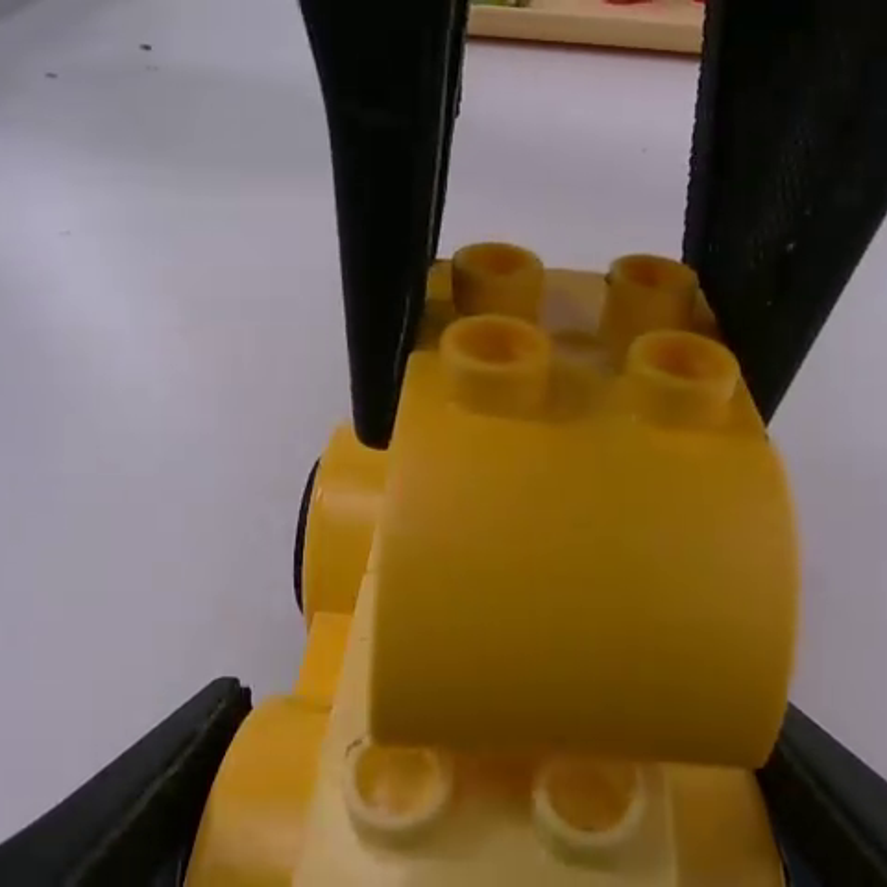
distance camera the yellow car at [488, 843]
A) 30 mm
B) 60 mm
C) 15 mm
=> B
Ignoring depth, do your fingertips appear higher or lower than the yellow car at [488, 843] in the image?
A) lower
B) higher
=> B
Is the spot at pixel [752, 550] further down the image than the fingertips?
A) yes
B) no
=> B
